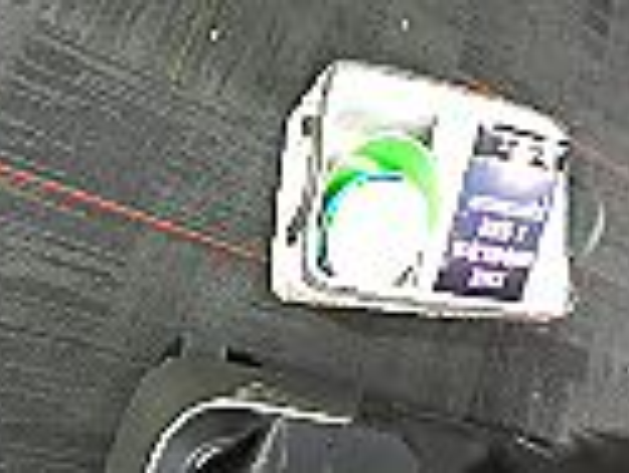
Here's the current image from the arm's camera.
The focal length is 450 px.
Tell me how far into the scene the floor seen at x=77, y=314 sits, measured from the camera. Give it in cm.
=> 56 centimetres
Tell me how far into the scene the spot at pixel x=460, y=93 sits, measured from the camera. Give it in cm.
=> 59 centimetres
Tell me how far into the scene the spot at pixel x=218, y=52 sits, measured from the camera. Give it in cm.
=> 67 centimetres
